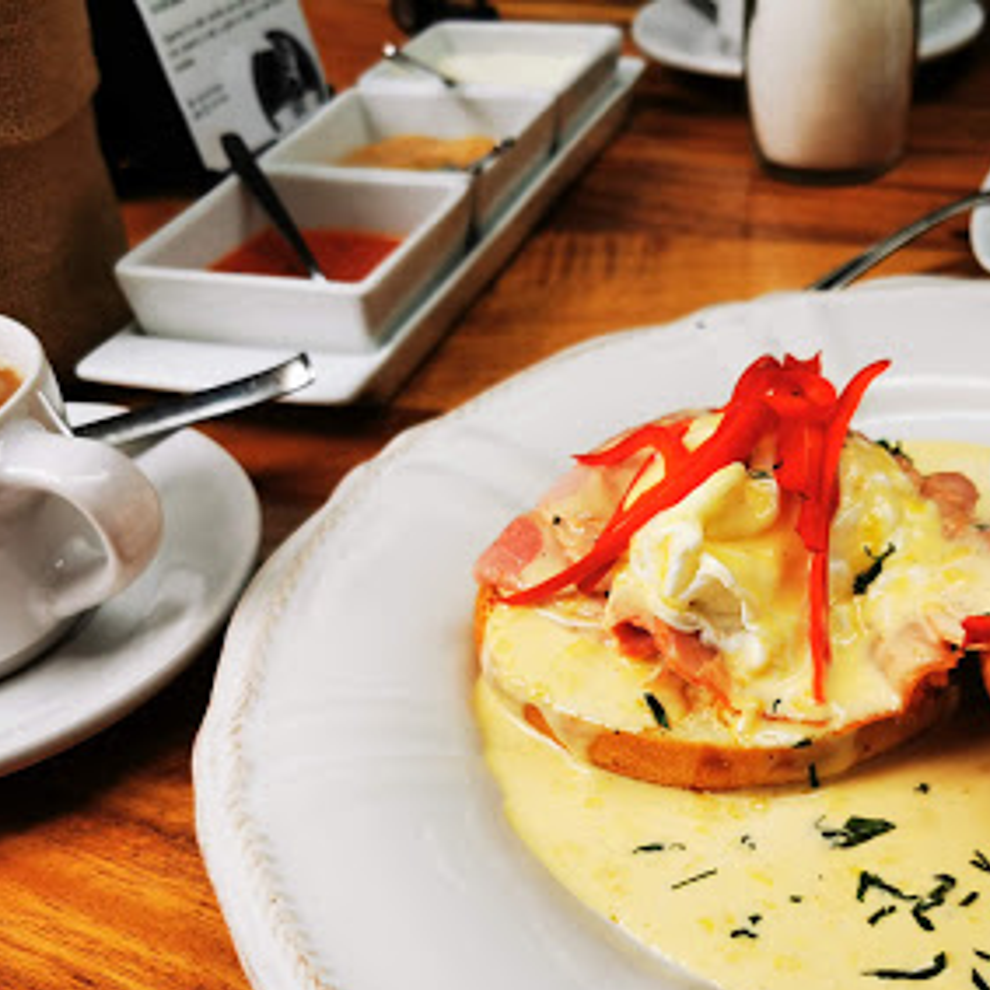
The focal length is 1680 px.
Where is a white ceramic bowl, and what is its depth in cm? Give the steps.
Pixel: (285, 299)
Endpoints: (127, 299), (467, 225)
Span in the image = √((467 - 127)² + (299 - 225)²) = 348 px
Physical span ≈ 10.0 cm
Depth = focal length · physical span / span in the image = 1680 · 10.0 / 348 = 48.3 cm
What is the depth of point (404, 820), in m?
0.34
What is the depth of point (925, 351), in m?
0.45
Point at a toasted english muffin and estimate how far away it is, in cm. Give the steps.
Pixel: (669, 711)
Endpoints: (481, 666), (914, 736)
Span in the image = √((914 - 481)² + (736 - 666)²) = 439 px
Physical span ≈ 9.4 cm
Depth = focal length · physical span / span in the image = 1680 · 9.4 / 439 = 36.0 cm
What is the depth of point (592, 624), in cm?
37.5
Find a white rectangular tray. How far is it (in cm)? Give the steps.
Pixel: (414, 330)
Endpoints: (85, 379), (638, 78)
Span in the image = √((638 - 85)² + (379 - 78)²) = 630 px
Physical span ≈ 18.0 cm
Depth = focal length · physical span / span in the image = 1680 · 18.0 / 630 = 48.0 cm
